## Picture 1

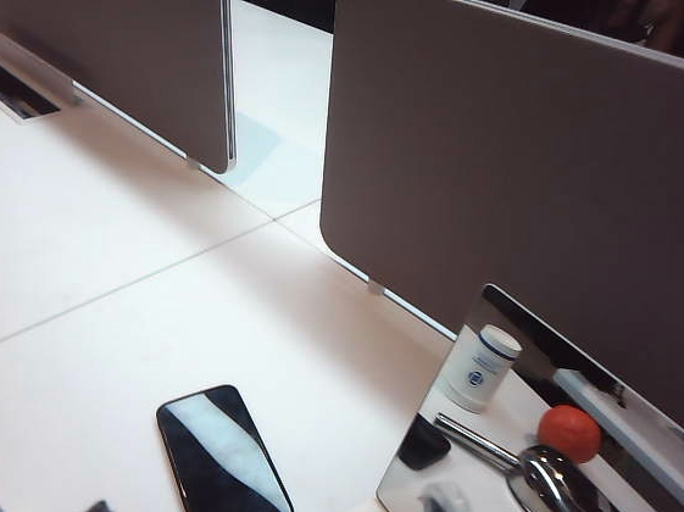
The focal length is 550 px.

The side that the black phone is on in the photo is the left.
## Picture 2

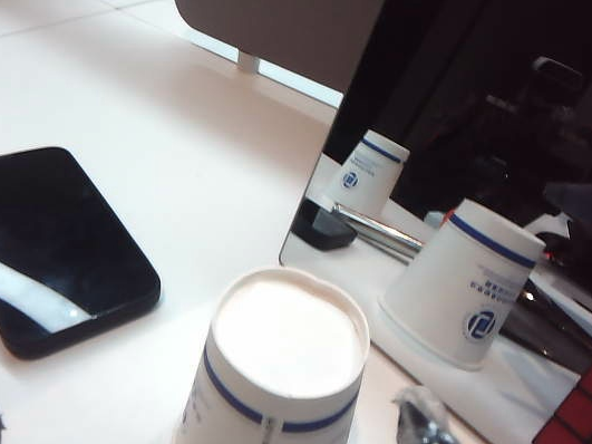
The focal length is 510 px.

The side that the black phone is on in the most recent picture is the left.
